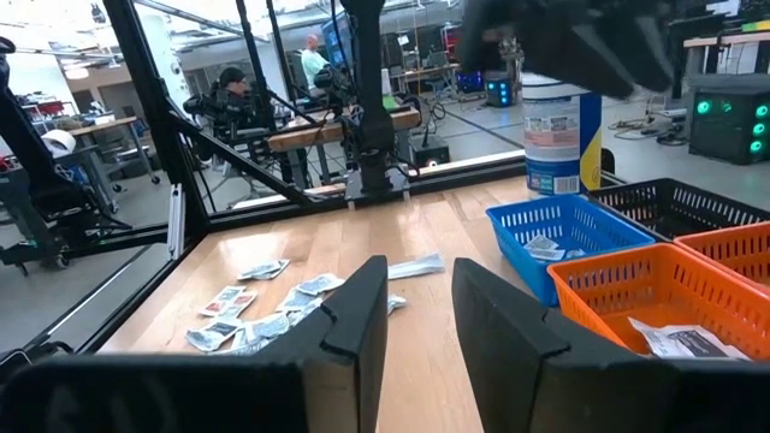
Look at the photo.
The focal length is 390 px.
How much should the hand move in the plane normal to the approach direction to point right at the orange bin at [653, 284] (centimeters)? 24.2 cm right, 13.0 cm down.
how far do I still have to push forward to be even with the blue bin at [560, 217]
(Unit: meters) About 0.373 m.
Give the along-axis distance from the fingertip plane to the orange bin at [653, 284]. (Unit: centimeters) About 22.3 cm.
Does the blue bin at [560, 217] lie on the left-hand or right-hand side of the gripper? Right.
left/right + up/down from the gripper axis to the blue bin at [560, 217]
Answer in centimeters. 21.3 cm right, 11.9 cm down.
